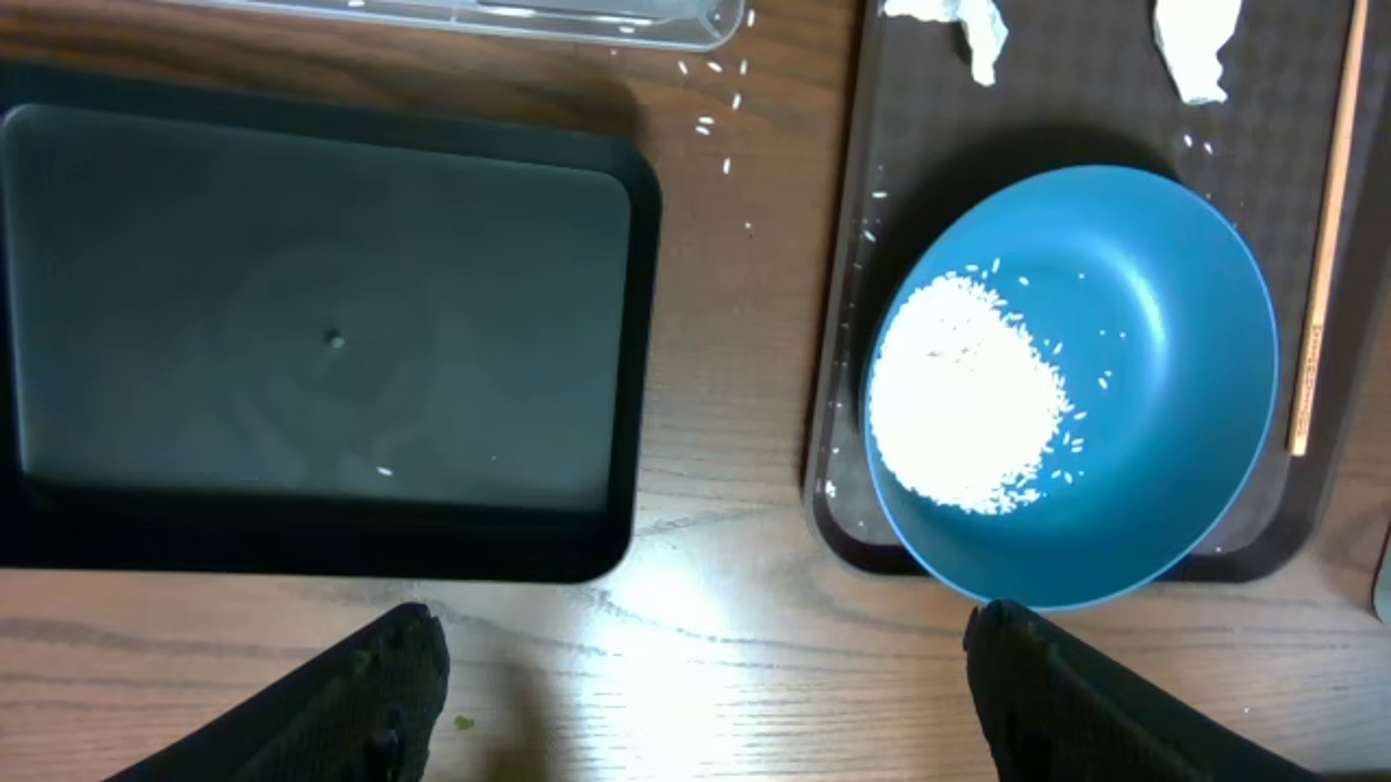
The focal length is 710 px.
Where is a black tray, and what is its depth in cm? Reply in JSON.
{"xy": [327, 318], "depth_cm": 29.9}
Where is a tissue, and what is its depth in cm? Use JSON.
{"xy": [1189, 61], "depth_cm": 33.2}
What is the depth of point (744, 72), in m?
0.309
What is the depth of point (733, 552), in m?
0.352
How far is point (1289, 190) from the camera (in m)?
0.358
